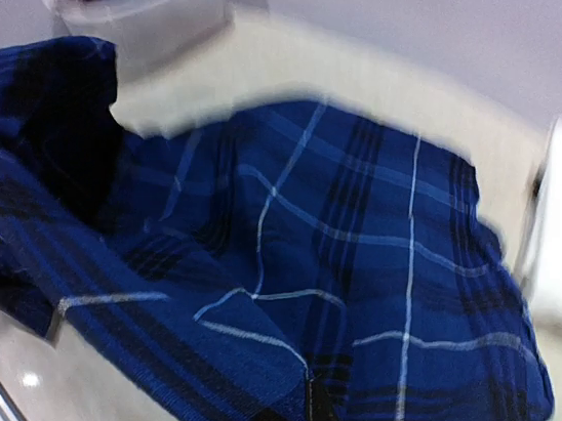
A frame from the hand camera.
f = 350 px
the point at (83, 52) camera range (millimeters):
259
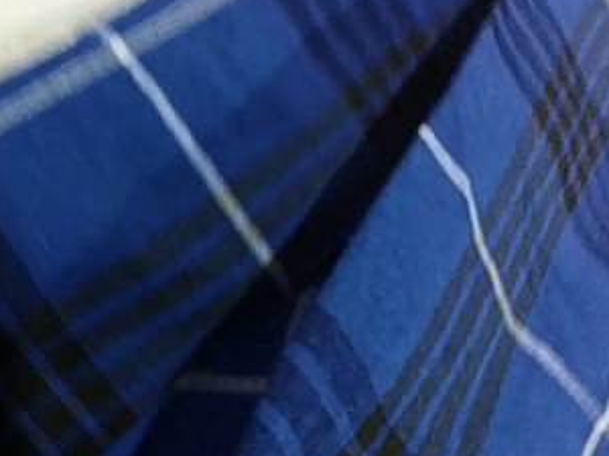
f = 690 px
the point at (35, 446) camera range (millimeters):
129
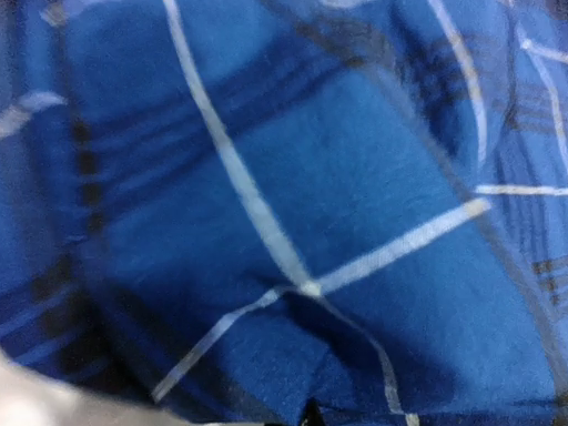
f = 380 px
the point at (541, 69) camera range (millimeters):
195
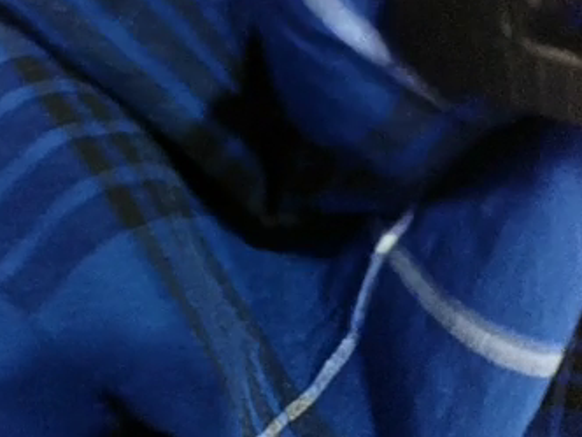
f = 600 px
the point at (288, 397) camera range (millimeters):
96
